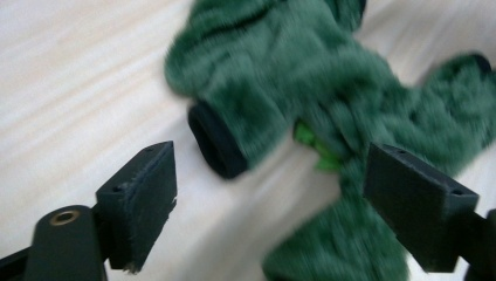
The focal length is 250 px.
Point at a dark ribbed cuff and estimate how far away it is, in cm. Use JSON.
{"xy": [226, 160], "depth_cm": 14.1}
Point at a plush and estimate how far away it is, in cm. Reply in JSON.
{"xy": [274, 69], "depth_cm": 16.0}
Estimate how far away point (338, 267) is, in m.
0.108
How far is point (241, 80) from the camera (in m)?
0.150
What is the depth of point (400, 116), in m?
0.160
